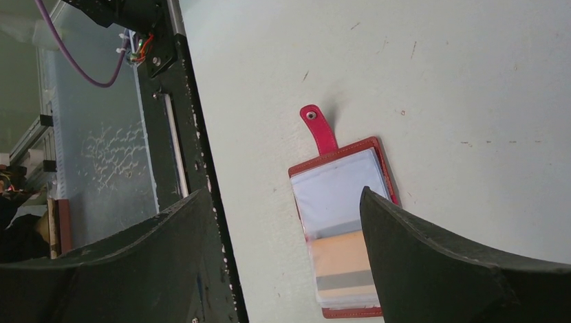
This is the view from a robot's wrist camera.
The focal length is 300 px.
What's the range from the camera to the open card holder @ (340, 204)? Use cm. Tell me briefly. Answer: Close to 28.9 centimeters.
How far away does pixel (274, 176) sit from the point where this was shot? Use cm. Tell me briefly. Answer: Estimated at 34.8 centimeters.
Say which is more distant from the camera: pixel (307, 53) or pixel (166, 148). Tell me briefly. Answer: Pixel (166, 148) is deeper.
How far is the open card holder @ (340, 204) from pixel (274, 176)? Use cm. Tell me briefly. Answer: About 9.2 centimeters apart.
